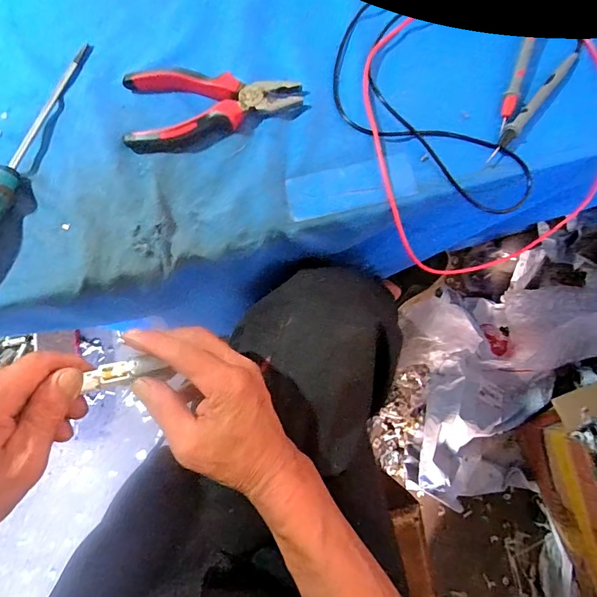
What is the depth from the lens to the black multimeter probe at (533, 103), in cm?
37.6
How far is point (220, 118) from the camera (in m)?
0.361
